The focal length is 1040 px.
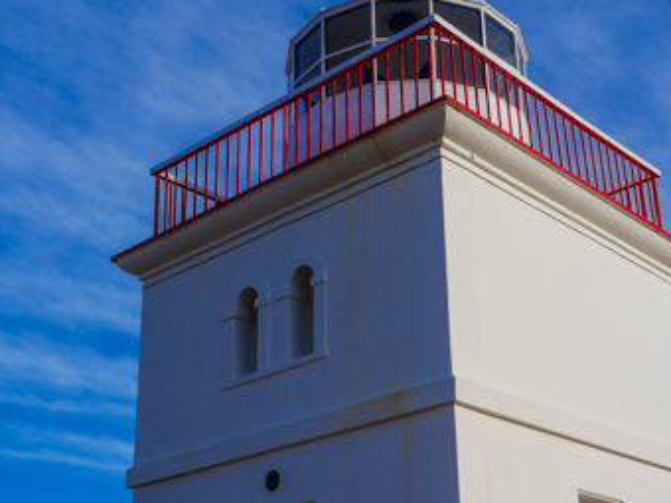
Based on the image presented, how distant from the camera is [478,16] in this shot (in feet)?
45.0

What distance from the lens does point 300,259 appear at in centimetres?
1103

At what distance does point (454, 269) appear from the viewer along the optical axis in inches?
375

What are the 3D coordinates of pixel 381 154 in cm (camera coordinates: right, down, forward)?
(46, -94, 1027)

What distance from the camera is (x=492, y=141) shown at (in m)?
10.2

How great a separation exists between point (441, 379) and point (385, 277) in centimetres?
142

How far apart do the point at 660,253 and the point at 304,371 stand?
5.06m

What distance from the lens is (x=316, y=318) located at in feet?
34.6

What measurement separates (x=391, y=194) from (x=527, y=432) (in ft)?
8.71

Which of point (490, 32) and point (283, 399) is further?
point (490, 32)

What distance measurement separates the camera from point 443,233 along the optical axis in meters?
9.61

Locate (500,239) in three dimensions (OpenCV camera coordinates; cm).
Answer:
(163, -12, 1028)

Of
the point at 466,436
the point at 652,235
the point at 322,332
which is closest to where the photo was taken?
the point at 466,436

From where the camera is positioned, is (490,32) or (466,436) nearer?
(466,436)

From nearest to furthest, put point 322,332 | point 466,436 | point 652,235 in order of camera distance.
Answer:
1. point 466,436
2. point 322,332
3. point 652,235

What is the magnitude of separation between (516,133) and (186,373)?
4640mm

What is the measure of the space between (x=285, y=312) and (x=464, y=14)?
16.5 feet

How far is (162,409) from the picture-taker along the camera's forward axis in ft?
39.9

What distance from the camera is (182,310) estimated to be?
40.8 feet

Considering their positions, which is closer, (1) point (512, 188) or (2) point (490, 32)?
(1) point (512, 188)

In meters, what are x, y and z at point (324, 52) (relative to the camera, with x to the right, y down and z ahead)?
(-0.13, -2.58, 13.84)

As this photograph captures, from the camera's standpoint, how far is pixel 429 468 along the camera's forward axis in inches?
347

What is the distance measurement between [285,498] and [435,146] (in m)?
3.71
